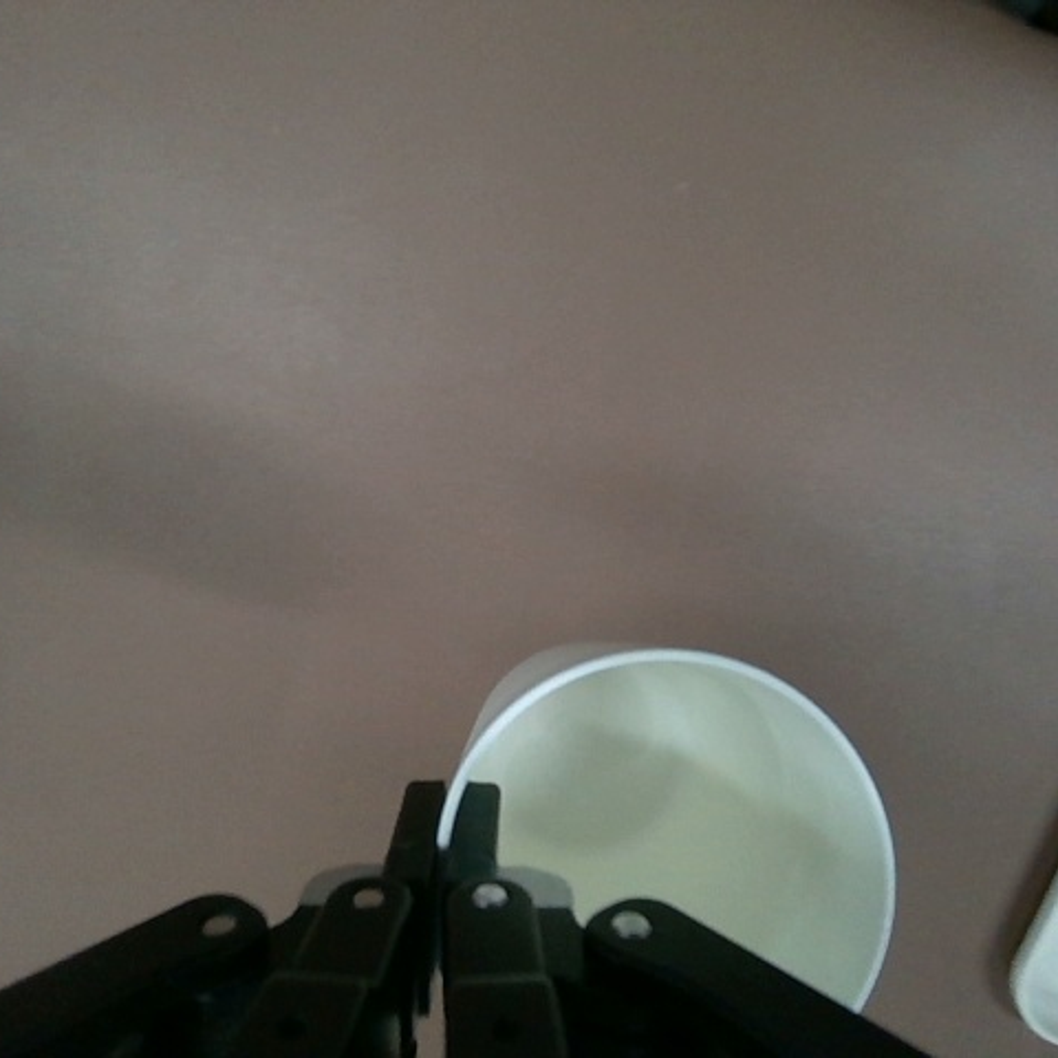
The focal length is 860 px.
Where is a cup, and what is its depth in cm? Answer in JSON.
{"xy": [675, 776], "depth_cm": 20.2}
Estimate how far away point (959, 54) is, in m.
0.357
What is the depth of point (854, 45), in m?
0.357
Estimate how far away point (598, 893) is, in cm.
20.2
